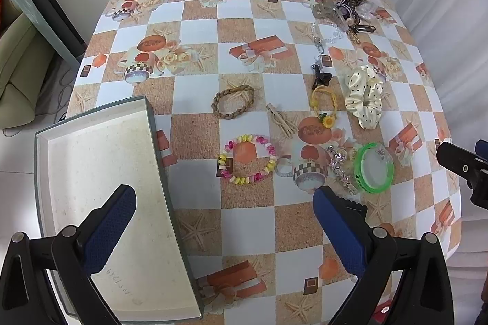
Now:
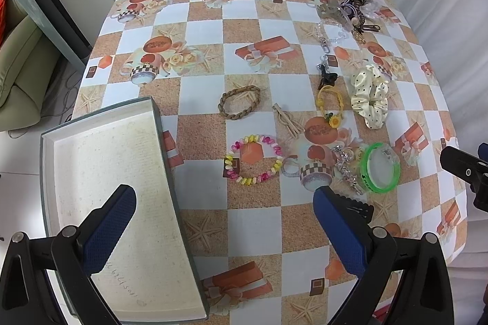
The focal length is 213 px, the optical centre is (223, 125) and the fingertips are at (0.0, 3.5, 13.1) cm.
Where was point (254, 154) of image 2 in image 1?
[248, 154]
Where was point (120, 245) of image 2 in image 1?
[118, 244]
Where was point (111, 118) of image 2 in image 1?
[105, 117]
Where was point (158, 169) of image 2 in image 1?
[152, 168]
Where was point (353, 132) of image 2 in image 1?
[347, 133]
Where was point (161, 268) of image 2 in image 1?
[155, 267]
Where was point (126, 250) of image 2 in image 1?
[122, 248]
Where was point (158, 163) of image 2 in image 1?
[152, 162]
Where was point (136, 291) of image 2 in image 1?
[131, 290]
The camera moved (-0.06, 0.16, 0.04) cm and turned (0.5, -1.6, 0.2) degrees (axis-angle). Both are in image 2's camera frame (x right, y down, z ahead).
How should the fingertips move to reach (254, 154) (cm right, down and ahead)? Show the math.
In image 1: (248, 154)
Lens distortion: small
Corrected for the turn = (248, 154) rotated by (-0.5, 1.6, -0.2) degrees = (254, 156)
Disparity in y = 156 - 154 = 2 px, too small to triangulate
Depth by eye: about 27.2 cm
Right of the camera = (x - centre x) * depth / focal length = (254 - 223) * 27.2 / 213 = 4.0 cm
Down from the camera = (y - centre y) * depth / focal length = (154 - 125) * 27.2 / 213 = 3.7 cm
Offset = (right, down, depth) - fingertips = (4.0, 3.7, 27.2) - (0.0, 3.5, 13.1) = (4.0, 0.2, 14.1) cm
Between the fingers? no
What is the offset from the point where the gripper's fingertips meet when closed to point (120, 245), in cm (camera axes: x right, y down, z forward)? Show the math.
In image 1: (118, 244)
Lens distortion: too large to triangulate
Depth by eye: about 22.4 cm
Right of the camera: about -13.6 cm
Down from the camera: about 15.8 cm
Offset = (right, down, depth) - fingertips = (-13.6, 15.8, 22.4) - (0.0, 3.5, 13.1) = (-13.6, 12.3, 9.3) cm
Between the fingers? no
